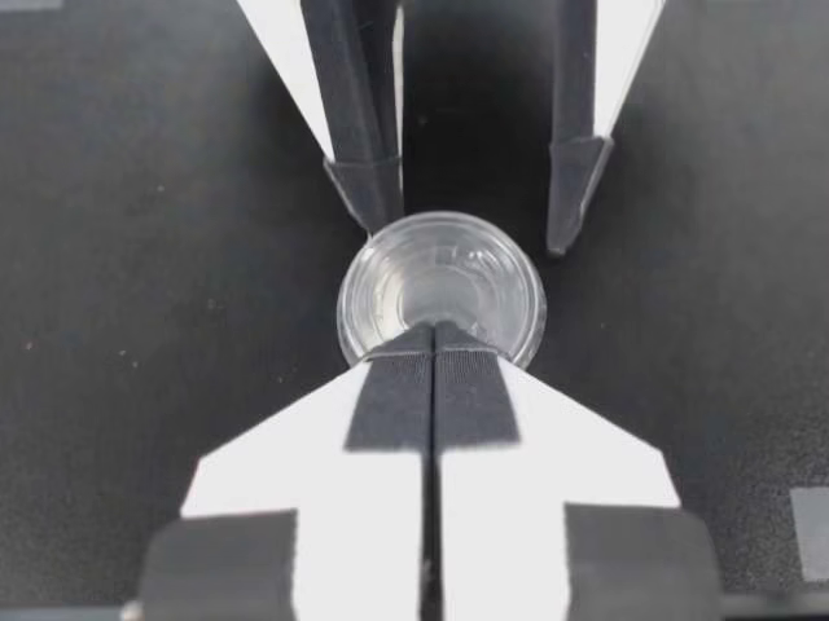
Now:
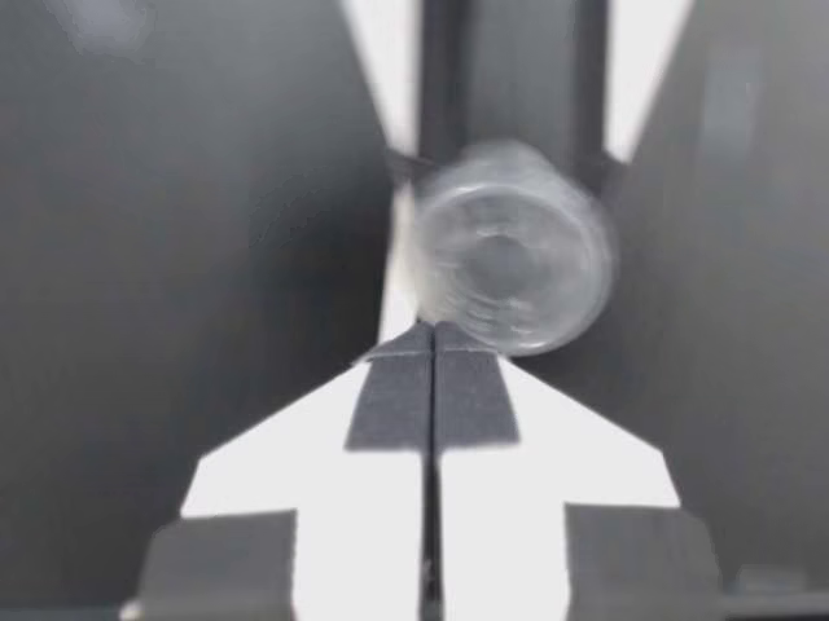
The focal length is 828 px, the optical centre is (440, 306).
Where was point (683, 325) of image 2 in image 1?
[703, 225]
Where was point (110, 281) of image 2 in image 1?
[68, 271]
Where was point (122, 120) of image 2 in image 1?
[51, 89]
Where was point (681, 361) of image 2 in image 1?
[705, 267]
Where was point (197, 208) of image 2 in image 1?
[147, 176]
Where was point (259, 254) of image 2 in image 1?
[222, 216]
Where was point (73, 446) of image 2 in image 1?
[57, 456]
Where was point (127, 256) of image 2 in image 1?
[81, 241]
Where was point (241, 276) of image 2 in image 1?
[206, 244]
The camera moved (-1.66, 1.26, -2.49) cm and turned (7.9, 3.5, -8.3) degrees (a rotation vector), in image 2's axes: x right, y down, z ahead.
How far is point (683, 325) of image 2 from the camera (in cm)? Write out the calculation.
In image 1: (703, 225)
Lens distortion: small
Without the rotation = (703, 225) rotated by (-7.9, -3.5, 8.3) degrees = (649, 374)
Disparity in y = 374 - 325 = 49 px
Pixels from centre = 374 - 306 = 68 px
Depth = (focal length * move down - pixels from centre * move ahead) / disparity = (828 * 1.26 - 68 * (-2.49)) / 49 = (1043.28 - (-169.32)) / 49 = 1212.6 / 49 = 24.7 cm
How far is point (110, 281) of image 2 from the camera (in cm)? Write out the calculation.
In image 1: (68, 271)
Lens distortion: small
Without the rotation = (68, 271) rotated by (-7.9, -3.5, 8.3) degrees = (7, 327)
Disparity in x = 7 - 110 = -103 px
Pixels from centre = 7 - 440 = -433 px
Depth = (focal length * move right - pixels from centre * move ahead) / disparity = (828 * (-1.66) - (-433) * (-2.49)) / (-103) = (-1374.48 - 1078.17) / (-103) = -2452.65 / (-103) = 23.8 cm
